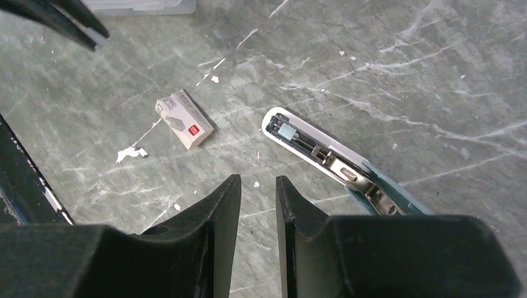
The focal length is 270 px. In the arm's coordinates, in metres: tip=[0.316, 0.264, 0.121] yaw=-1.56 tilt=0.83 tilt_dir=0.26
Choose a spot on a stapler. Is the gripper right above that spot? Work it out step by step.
Stapler: pixel (372, 189)
Where the gripper would land: (293, 158)
Error right in the picture: about 0.066 m
Error up in the picture: about -0.015 m
Picture right, in the arm's axes = (cos(yaw), sin(yaw)) = (cos(-1.56), sin(-1.56)) = (0.011, -1.000)
Picture up, in the arm's axes = (-sin(yaw), cos(yaw)) = (1.000, 0.011)
Move = error right * picture right + error up * picture up = 0.066 * (0.011, -1.000) + (-0.015) * (1.000, 0.011) = (-0.014, -0.066) m
Target = tip + move = (0.316, 0.264) + (-0.014, -0.066) = (0.302, 0.198) m
Distance to move = sqrt((-0.014)^2 + (-0.066)^2) = 0.067 m
Lined up (within 0.02 m)? 0.067 >= 0.02, so no
